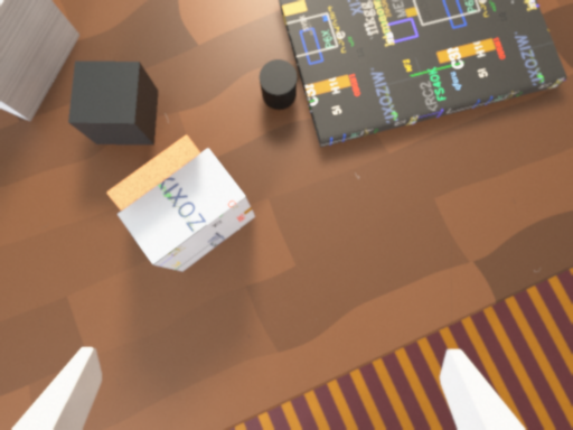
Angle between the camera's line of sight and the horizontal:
80°
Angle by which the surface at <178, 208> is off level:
0°
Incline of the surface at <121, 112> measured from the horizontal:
0°
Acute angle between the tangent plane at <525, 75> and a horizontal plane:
0°
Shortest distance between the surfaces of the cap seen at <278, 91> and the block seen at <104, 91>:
7.5 centimetres
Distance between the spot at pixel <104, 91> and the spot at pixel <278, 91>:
11.0 centimetres
